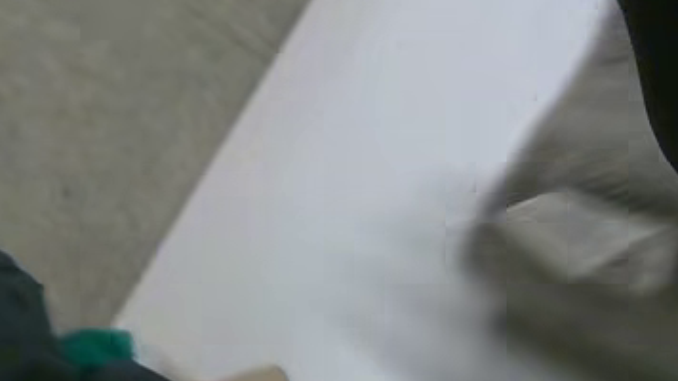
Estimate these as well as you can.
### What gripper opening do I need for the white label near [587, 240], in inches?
Close to 1.2 in.

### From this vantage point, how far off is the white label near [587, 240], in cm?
The camera is 25.0 cm from the white label near [587, 240].

